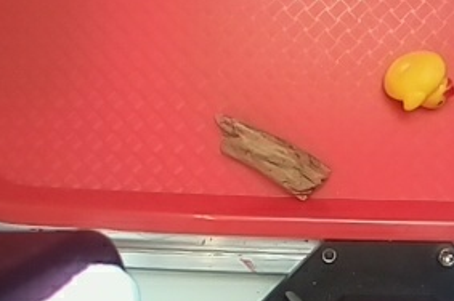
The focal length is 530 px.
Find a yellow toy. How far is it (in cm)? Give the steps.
Position in the image: (417, 82)
Edges: (383, 83), (447, 78)
Size in pixels = √((447 - 383)² + (83 - 78)²) = 64 px
True size ≈ 3.4 cm
Distance = focal length · true size / size in pixels = 530 · 3.4 / 64 = 28.2 cm
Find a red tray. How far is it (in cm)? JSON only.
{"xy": [302, 212], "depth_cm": 27.8}
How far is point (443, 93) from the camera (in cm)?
28.7
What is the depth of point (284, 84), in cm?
29.7
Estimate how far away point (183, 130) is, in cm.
29.5
